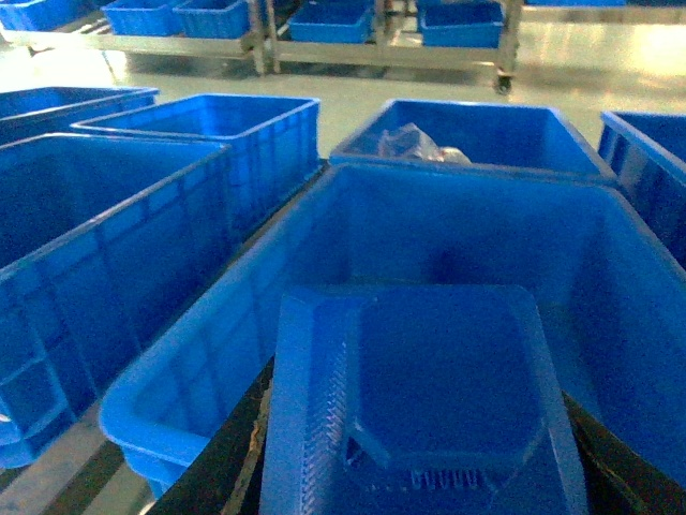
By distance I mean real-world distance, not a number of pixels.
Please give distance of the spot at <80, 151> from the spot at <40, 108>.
51.0 cm
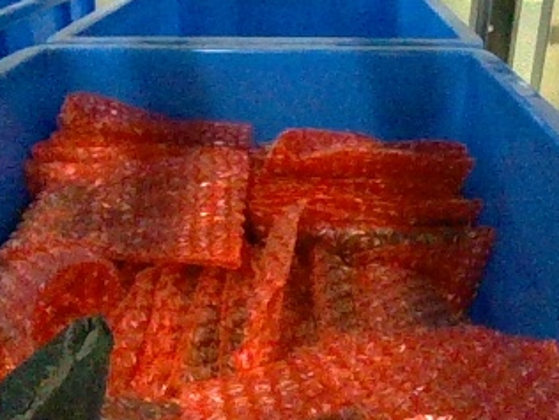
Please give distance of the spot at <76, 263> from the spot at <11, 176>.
15.5 cm
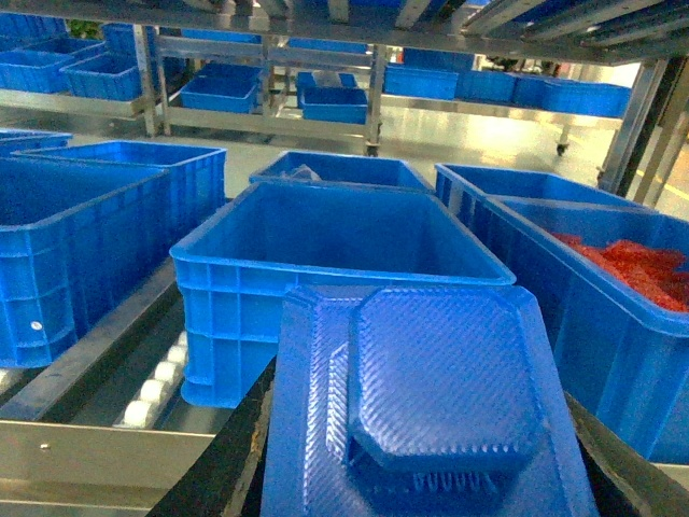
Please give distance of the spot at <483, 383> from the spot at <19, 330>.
54.0 cm
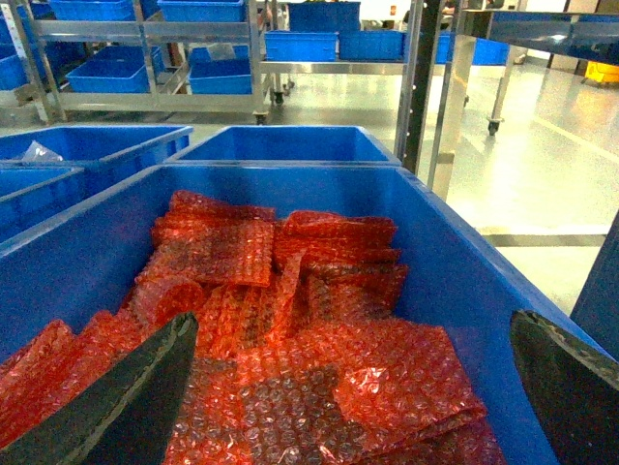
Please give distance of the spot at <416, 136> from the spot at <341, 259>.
46.5 cm
